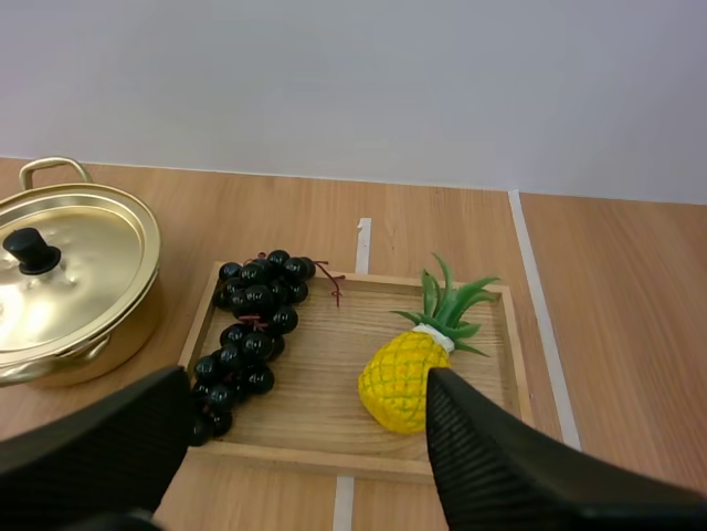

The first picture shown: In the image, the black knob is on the left.
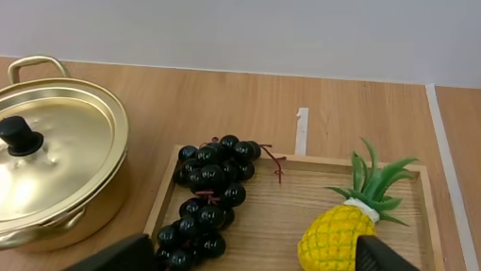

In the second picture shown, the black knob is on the left.
